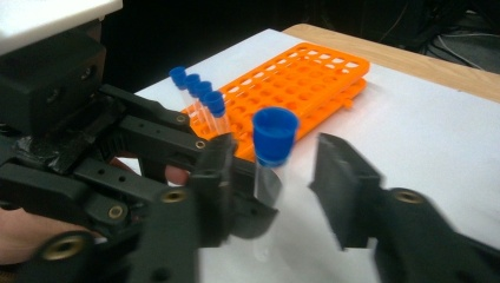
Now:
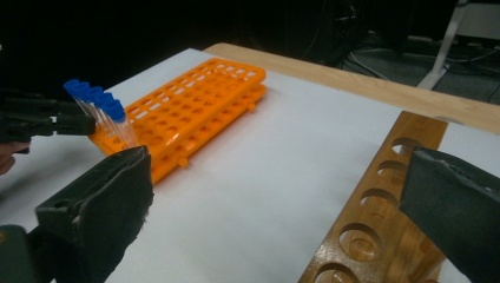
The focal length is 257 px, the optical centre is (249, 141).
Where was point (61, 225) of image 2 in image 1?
on the gripper
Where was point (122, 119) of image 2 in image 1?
[221, 114]
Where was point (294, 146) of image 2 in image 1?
[403, 159]
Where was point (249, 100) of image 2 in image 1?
[346, 96]
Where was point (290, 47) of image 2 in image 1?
[367, 29]
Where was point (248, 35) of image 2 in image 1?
[320, 14]
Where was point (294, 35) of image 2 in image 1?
[373, 15]
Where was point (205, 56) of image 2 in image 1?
[287, 38]
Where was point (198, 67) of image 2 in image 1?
[286, 53]
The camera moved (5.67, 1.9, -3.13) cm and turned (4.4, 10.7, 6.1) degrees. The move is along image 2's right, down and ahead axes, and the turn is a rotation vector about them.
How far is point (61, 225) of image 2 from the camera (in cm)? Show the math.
Match in image 1: it moves with the camera, so can't triangulate
Estimated depth ≈ 5.4 cm
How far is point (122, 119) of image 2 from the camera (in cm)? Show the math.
Match in image 1: (221, 114)
Lens distortion: small
Corrected for the turn = (221, 114) rotated by (-4.4, -10.7, -6.1) degrees = (169, 139)
Shift in x = 169 - 122 = 47 px
Pixels from centre = 169 - 249 = -80 px
Depth = (focal length · move right - pixels from centre · move ahead) / shift = (257 · 5.67 - (-80) · (-3.13)) / 47 = (1457.19 - 250.4) / 47 = 1206.79 / 47 = 25.7 cm
